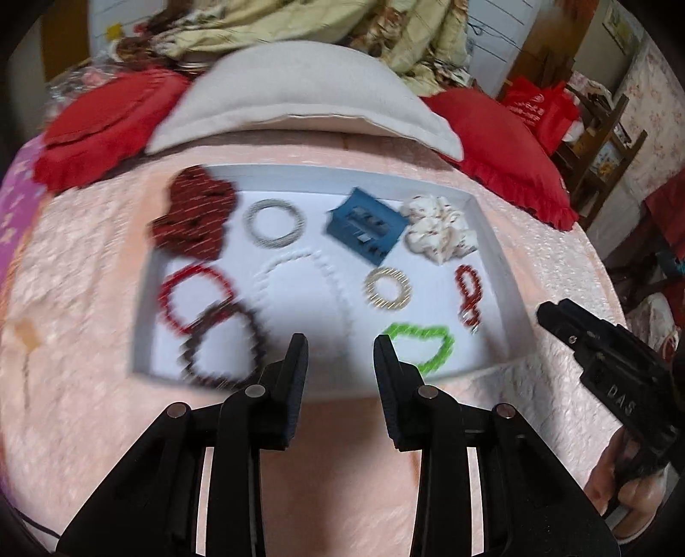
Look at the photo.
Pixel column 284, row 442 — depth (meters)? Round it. approx. 0.06 meters
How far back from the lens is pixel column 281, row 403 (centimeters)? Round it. approx. 7 centimeters
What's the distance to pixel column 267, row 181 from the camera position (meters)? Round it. approx. 0.25 meters
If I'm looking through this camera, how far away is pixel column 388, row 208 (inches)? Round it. approx. 9 inches
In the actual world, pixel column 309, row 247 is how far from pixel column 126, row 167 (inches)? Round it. approx. 11 inches
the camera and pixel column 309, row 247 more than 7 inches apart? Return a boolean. true
